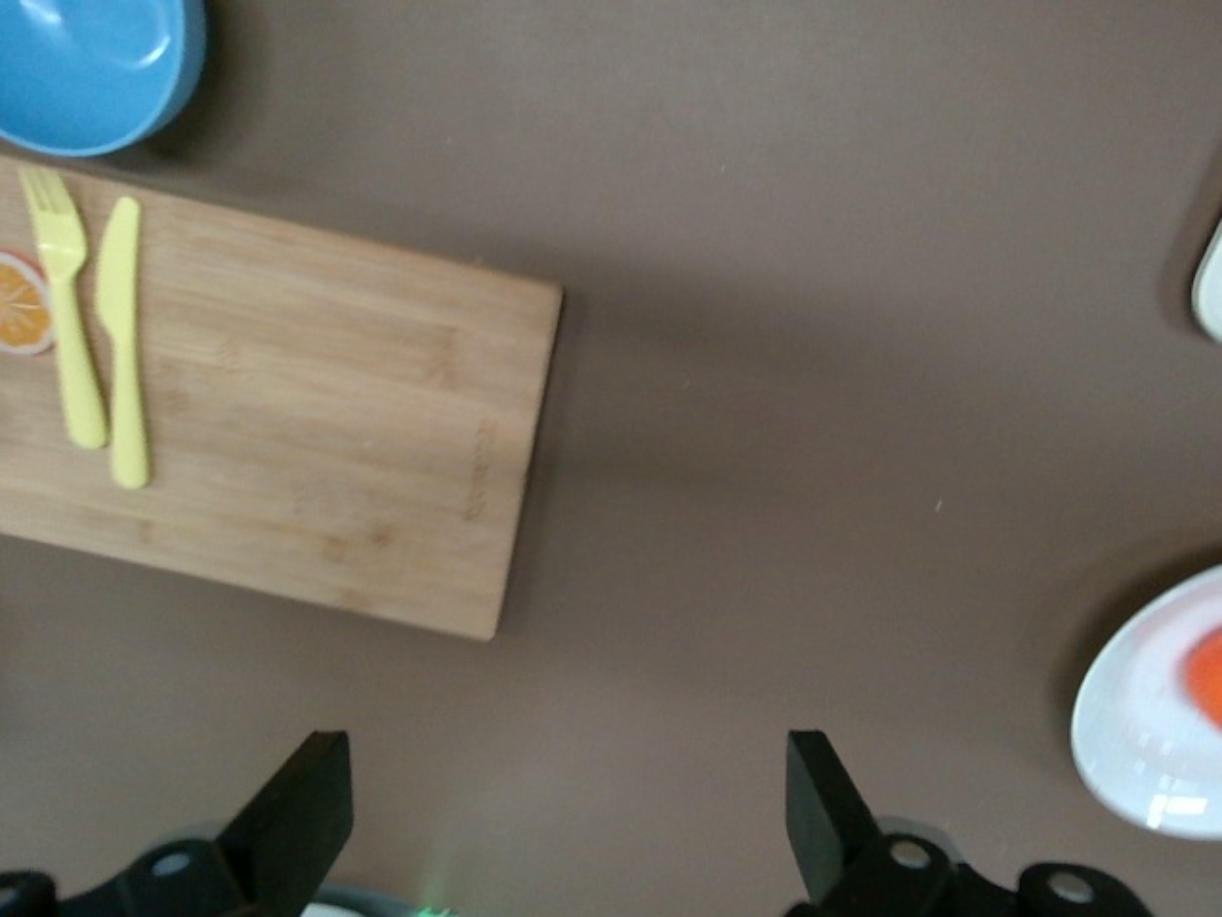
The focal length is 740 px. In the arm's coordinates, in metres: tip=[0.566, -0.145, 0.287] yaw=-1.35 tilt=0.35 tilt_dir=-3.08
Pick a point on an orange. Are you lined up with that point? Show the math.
Orange: at (27, 333)
Where the gripper would land: (627, 362)
Offset right in the picture: about -0.342 m
Offset up in the picture: about 0.024 m
Picture right, in the arm's axes = (cos(yaw), sin(yaw)) = (cos(-1.35), sin(-1.35)) = (0.219, -0.976)
Picture up, in the arm's axes = (-sin(yaw), cos(yaw)) = (0.976, 0.219)
Move = offset right * picture right + offset up * picture up = -0.342 * (0.219, -0.976) + 0.024 * (0.976, 0.219) = (-0.051, 0.339) m
Goal = tip + move = (0.566, -0.145) + (-0.051, 0.339) = (0.515, 0.194) m
Length of the move = sqrt((-0.051)^2 + 0.339^2) = 0.343 m
Lined up (within 0.02 m)? 0.343 >= 0.02, so no
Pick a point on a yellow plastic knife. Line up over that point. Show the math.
Yellow plastic knife: at (121, 239)
Where the gripper would land: (627, 362)
Offset right in the picture: about -0.272 m
Offset up in the picture: about 0.075 m
Picture right, in the arm's axes = (cos(yaw), sin(yaw)) = (cos(-1.35), sin(-1.35)) = (0.219, -0.976)
Picture up, in the arm's axes = (-sin(yaw), cos(yaw)) = (0.976, 0.219)
Move = offset right * picture right + offset up * picture up = -0.272 * (0.219, -0.976) + 0.075 * (0.976, 0.219) = (0.014, 0.282) m
Goal = tip + move = (0.566, -0.145) + (0.014, 0.282) = (0.580, 0.137) m
Length of the move = sqrt(0.014^2 + 0.282^2) = 0.282 m
Lined up to begin with (within 0.02 m)? 0.282 >= 0.02, so no
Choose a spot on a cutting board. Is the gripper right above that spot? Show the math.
Cutting board: at (346, 386)
Where the gripper would land: (627, 362)
Offset right in the picture: about -0.163 m
Offset up in the picture: about -0.009 m
Picture right, in the arm's axes = (cos(yaw), sin(yaw)) = (cos(-1.35), sin(-1.35)) = (0.219, -0.976)
Picture up, in the arm's axes = (-sin(yaw), cos(yaw)) = (0.976, 0.219)
Move = offset right * picture right + offset up * picture up = -0.163 * (0.219, -0.976) + (-0.009) * (0.976, 0.219) = (-0.044, 0.157) m
Goal = tip + move = (0.566, -0.145) + (-0.044, 0.157) = (0.522, 0.012) m
Length of the move = sqrt((-0.044)^2 + 0.157^2) = 0.163 m
Lined up (within 0.02 m)? 0.163 >= 0.02, so no
